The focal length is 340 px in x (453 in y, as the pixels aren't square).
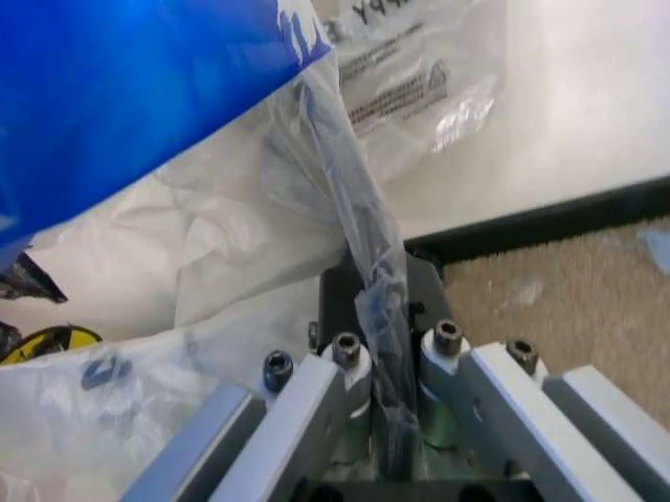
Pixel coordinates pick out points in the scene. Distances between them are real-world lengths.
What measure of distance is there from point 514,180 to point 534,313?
130mm

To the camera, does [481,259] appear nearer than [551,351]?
No

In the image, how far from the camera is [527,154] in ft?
1.34

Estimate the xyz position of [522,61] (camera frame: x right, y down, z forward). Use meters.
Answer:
(0.197, -0.150, 0.349)

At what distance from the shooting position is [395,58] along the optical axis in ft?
1.00

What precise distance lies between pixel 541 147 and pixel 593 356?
0.622 feet

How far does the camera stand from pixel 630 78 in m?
0.35

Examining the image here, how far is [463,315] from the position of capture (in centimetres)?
46.7

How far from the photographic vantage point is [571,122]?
0.38 metres

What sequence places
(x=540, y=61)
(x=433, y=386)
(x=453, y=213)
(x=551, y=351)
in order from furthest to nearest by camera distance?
(x=453, y=213)
(x=551, y=351)
(x=540, y=61)
(x=433, y=386)

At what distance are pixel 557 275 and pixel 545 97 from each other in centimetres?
18.0

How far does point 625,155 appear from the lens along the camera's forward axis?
1.308 feet

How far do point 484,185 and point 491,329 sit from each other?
0.464 ft

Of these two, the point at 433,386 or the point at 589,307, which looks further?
the point at 589,307

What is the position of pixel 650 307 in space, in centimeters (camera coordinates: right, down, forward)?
(36.7, 4.7, 38.8)

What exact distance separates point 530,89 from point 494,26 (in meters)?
0.09

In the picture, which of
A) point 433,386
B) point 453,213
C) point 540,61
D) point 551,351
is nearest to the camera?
point 433,386

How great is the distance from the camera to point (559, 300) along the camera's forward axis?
0.43m

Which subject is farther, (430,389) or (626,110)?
(626,110)

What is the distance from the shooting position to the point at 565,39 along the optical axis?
0.33m

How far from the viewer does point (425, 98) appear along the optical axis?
0.32 metres

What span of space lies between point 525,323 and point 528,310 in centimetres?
1.7

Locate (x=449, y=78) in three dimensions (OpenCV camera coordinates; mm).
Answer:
(111, -125, 321)
